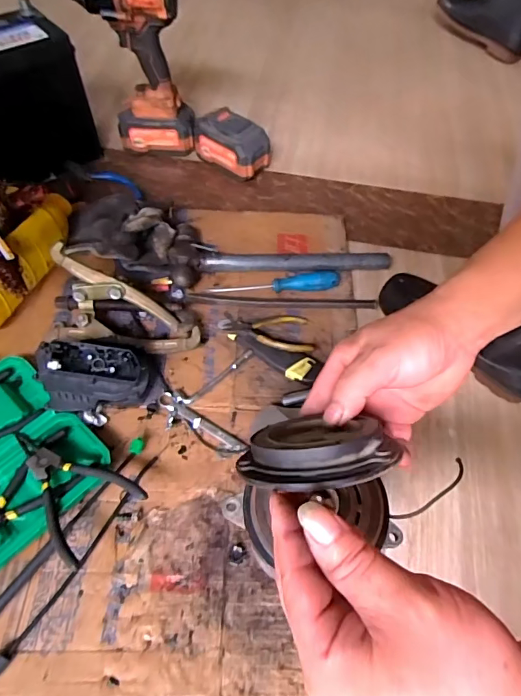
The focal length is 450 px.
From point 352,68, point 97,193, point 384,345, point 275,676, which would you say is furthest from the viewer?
point 352,68

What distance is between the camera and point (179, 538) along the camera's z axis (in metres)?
0.500

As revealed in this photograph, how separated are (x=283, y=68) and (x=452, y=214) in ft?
1.977

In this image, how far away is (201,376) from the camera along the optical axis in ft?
1.988

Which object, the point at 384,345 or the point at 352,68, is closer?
the point at 384,345

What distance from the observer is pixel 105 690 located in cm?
42.3

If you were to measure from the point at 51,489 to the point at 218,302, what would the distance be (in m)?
0.325

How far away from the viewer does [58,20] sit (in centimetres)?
109.9

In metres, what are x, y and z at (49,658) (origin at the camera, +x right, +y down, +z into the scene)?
(-0.204, 0.299, 0.438)

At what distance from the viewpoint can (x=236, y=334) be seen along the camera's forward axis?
2.045 feet

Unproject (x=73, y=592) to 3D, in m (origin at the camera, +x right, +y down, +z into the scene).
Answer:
(-0.193, 0.251, 0.468)

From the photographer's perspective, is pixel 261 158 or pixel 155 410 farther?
pixel 261 158

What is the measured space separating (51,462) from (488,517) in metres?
0.495

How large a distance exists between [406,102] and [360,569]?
108.4 centimetres

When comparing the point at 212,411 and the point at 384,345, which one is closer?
the point at 384,345

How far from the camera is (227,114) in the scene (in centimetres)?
81.6

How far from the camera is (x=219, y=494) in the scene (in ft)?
1.708

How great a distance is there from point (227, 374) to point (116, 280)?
186 millimetres

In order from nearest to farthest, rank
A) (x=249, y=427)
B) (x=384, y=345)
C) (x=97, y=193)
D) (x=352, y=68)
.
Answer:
(x=384, y=345)
(x=249, y=427)
(x=97, y=193)
(x=352, y=68)

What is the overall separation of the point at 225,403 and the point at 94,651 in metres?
0.290

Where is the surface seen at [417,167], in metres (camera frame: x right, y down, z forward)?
(0.308, -0.354, 0.887)

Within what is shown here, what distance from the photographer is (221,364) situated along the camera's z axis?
609 millimetres

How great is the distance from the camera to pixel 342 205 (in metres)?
0.808
